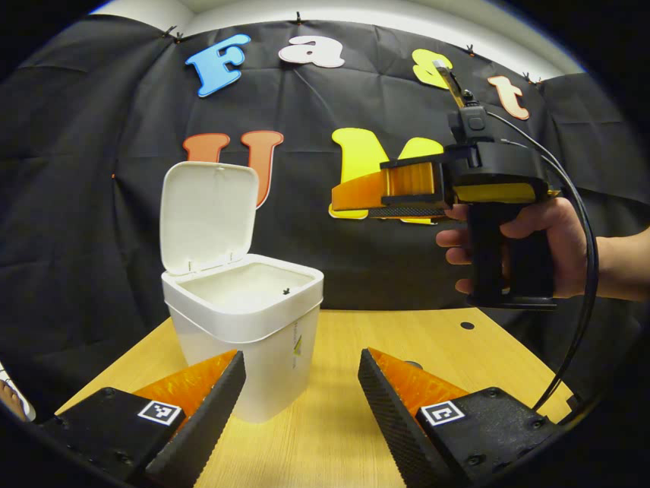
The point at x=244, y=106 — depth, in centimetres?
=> 61.5 cm
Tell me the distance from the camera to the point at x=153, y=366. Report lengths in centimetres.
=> 35.7 cm
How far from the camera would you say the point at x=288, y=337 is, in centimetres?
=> 29.0 cm
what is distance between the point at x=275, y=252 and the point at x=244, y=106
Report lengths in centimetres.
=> 53.3 cm
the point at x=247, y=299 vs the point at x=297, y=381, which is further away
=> the point at x=247, y=299
